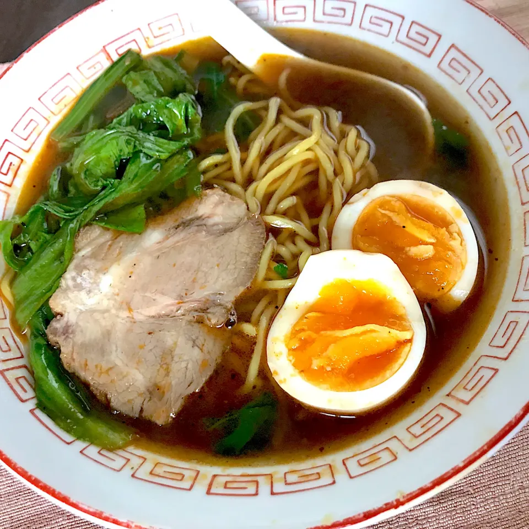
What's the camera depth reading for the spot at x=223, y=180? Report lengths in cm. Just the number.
28.1
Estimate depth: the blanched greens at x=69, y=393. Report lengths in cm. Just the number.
24.3
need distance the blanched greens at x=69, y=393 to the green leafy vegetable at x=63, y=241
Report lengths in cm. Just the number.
5.5
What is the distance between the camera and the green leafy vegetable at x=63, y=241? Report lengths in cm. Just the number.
25.8
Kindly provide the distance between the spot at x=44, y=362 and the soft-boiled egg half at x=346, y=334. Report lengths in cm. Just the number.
10.5
